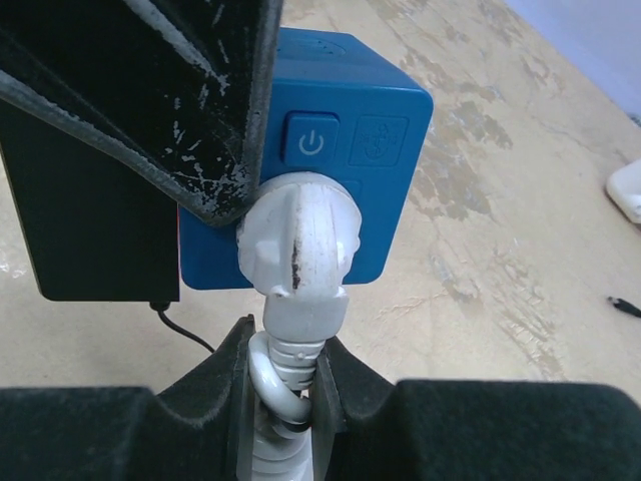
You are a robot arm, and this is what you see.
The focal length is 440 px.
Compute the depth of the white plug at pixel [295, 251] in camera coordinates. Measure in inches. Maybe 3.7 inches.
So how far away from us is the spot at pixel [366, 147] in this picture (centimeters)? It's 10.4 centimeters away.
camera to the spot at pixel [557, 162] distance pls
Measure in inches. Estimated at 16.6 inches.
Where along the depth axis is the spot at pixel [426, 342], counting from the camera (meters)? Looks like 0.292 meters.
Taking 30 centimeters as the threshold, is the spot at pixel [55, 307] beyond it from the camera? no
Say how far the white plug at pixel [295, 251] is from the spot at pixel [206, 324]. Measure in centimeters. 16.5 centimeters or so.
